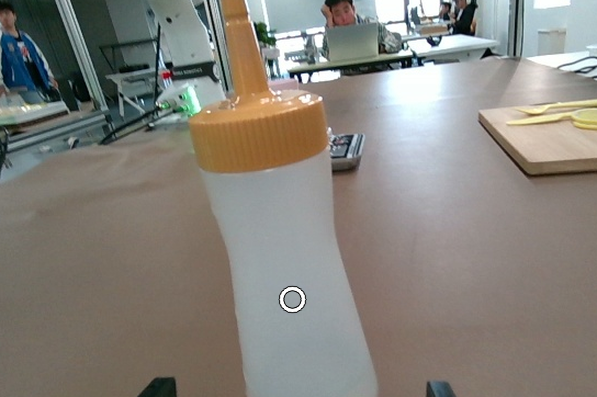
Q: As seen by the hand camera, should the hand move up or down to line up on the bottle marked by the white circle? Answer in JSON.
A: {"answer": "up"}
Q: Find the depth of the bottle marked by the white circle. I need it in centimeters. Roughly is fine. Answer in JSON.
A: {"answer_cm": 18}
